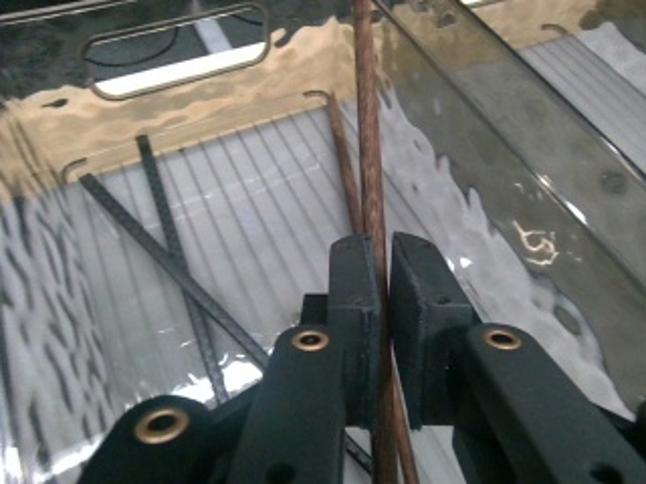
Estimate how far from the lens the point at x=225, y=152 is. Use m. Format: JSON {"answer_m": 0.231}
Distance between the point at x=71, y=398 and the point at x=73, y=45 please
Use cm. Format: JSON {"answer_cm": 14.1}
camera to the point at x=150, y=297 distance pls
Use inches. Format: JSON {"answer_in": 7.4}
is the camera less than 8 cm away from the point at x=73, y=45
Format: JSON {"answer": false}
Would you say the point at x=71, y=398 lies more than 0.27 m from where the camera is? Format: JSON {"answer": false}
